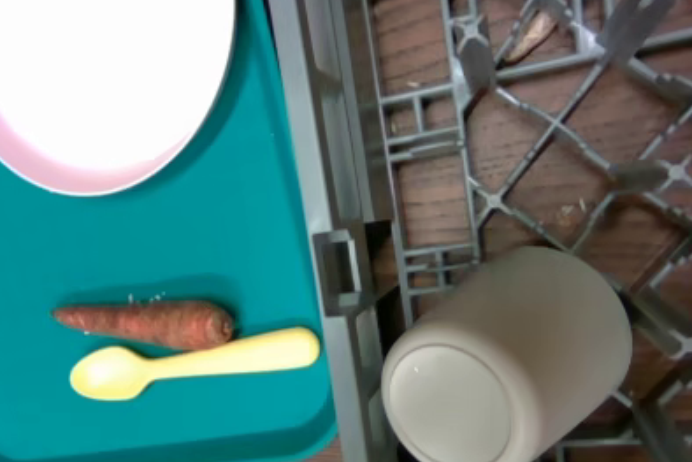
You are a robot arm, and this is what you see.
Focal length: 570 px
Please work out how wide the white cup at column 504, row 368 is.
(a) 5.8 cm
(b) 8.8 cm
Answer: (a) 5.8 cm
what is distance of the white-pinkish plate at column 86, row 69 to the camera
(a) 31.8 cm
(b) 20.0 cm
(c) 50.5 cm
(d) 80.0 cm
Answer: (a) 31.8 cm
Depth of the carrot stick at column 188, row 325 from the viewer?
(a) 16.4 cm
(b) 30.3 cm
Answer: (b) 30.3 cm
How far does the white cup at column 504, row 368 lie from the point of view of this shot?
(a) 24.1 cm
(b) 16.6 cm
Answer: (b) 16.6 cm
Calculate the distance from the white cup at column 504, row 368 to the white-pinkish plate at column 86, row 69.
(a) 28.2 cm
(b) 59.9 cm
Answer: (a) 28.2 cm
